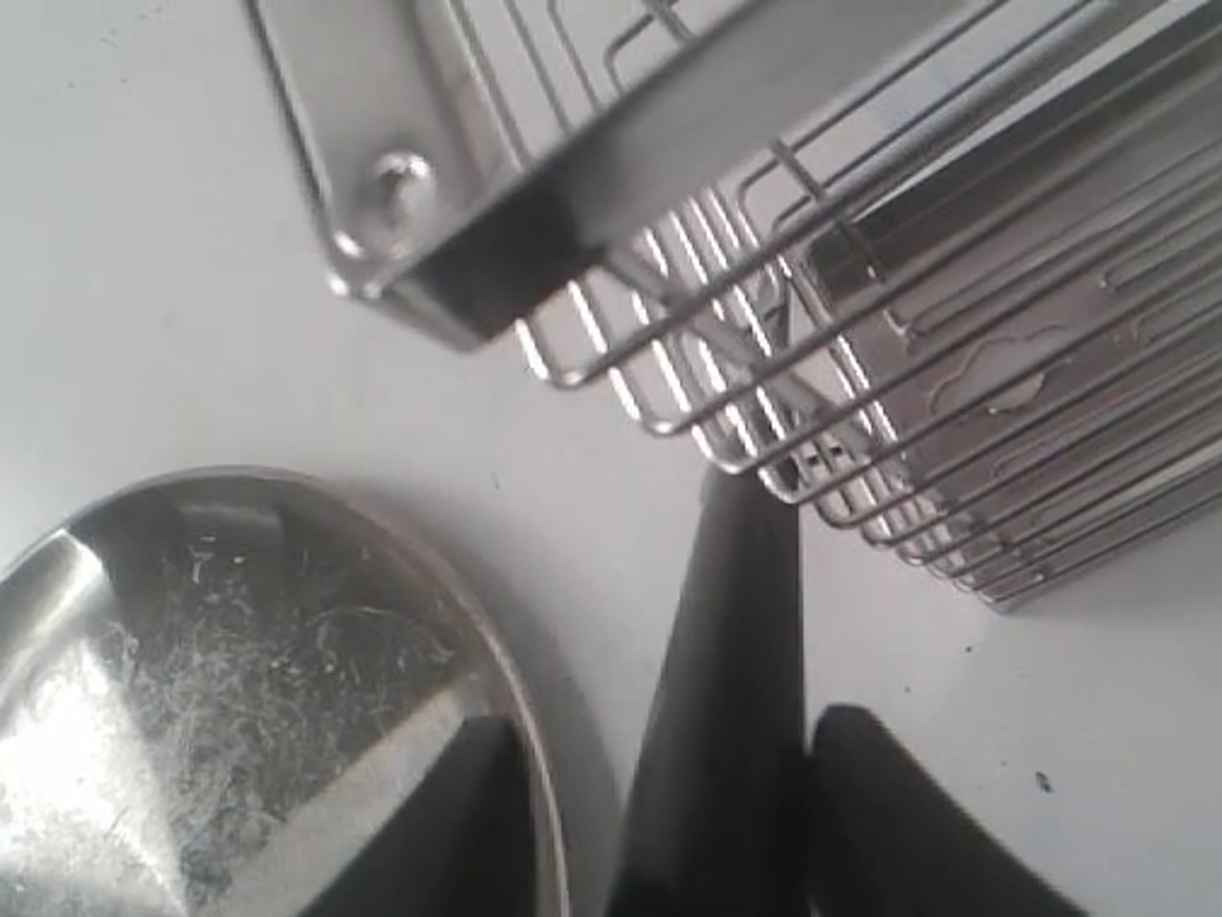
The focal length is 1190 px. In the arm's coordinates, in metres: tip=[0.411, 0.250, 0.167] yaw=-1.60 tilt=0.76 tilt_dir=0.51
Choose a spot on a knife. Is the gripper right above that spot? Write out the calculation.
Knife: pixel (712, 802)
Where the gripper would land: (949, 867)
Offset right in the picture ≈ 0.012 m (measured in the arm's xy plane; from this camera angle, the point appears left of the landing spot)
Offset up in the picture ≈ 0.004 m
Picture right, in the arm's axes = (cos(yaw), sin(yaw)) = (cos(-1.60), sin(-1.60)) = (-0.029, -1.000)
Picture up, in the arm's axes = (-sin(yaw), cos(yaw)) = (1.000, -0.029)
Move = offset right × picture right + offset up × picture up = 0.012 × (-0.029, -1.000) + 0.004 × (1.000, -0.029) = (0.004, -0.012) m
Goal = tip + move = (0.411, 0.250) + (0.004, -0.012) = (0.415, 0.238) m
Length of the move = √(0.004² + (-0.012)²) = 0.013 m
Lined up (within 0.02 m)? 0.013 < 0.02, so yes
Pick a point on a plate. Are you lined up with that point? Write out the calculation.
Plate: pixel (37, 775)
Where the gripper would land: (949, 867)
Offset right in the picture ≈ -0.283 m
Offset up in the picture ≈ 0.026 m
Picture right, in the arm's axes = (cos(yaw), sin(yaw)) = (cos(-1.60), sin(-1.60)) = (-0.029, -1.000)
Picture up, in the arm's axes = (-sin(yaw), cos(yaw)) = (1.000, -0.029)
Move = offset right × picture right + offset up × picture up = -0.283 × (-0.029, -1.000) + 0.026 × (1.000, -0.029) = (0.034, 0.282) m
Goal = tip + move = (0.411, 0.250) + (0.034, 0.282) = (0.445, 0.532) m
Length of the move = √(0.034² + 0.282²) = 0.284 m
Lined up (within 0.02 m)? 0.284 ≥ 0.02, so no
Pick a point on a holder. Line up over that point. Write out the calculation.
Holder: pixel (690, 134)
Where the gripper would land: (949, 867)
Offset right in the picture ≈ 0.023 m (measured in the arm's xy plane; from this camera angle, the point appears left of the landing spot)
Offset up in the picture ≈ 0.052 m
Picture right, in the arm's axes = (cos(yaw), sin(yaw)) = (cos(-1.60), sin(-1.60)) = (-0.029, -1.000)
Picture up, in the arm's axes = (-sin(yaw), cos(yaw)) = (1.000, -0.029)
Move = offset right × picture right + offset up × picture up = 0.023 × (-0.029, -1.000) + 0.052 × (1.000, -0.029) = (0.051, -0.025) m
Goal = tip + move = (0.411, 0.250) + (0.051, -0.025) = (0.462, 0.225) m
Length of the move = √(0.051² + (-0.025)²) = 0.057 m
Lined up before the move (within 0.02 m)? 0.057 ≥ 0.02, so no
